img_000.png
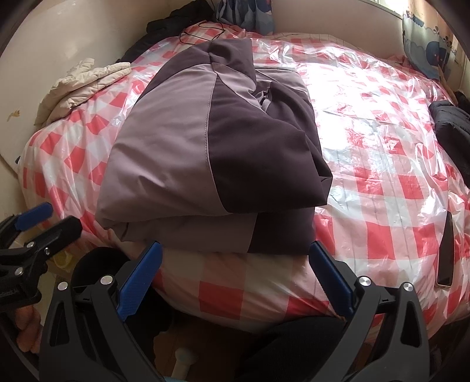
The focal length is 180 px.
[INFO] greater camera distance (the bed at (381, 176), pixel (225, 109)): the bed at (381, 176)
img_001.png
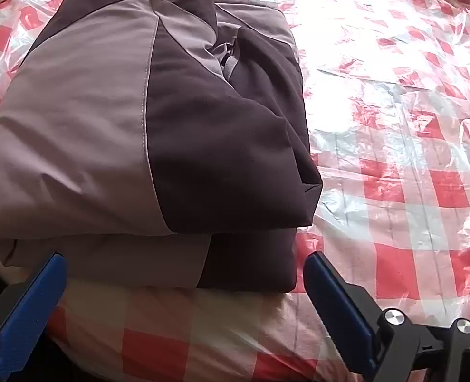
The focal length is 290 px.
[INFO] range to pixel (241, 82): 236 millimetres
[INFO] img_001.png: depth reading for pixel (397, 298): 238 millimetres
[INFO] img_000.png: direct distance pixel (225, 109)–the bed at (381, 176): 298 millimetres
